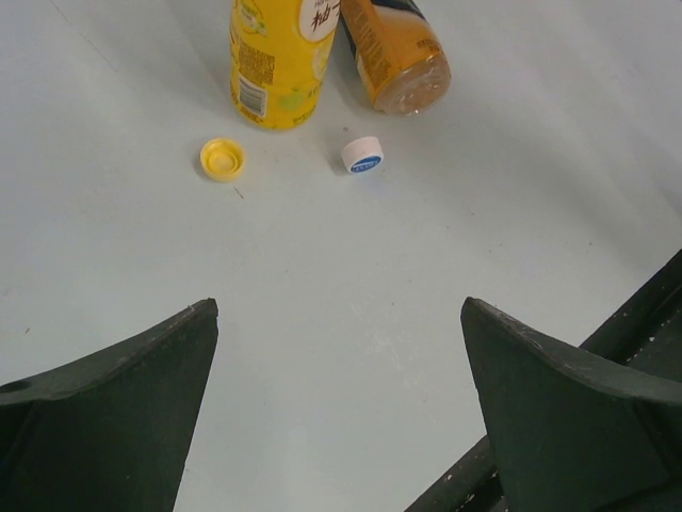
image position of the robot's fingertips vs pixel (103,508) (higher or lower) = higher
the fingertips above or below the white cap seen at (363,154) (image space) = below
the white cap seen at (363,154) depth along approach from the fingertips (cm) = 17.2
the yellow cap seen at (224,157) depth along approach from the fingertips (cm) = 16.9
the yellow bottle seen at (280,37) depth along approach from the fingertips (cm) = 17.0
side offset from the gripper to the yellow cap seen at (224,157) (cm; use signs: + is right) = -8.5
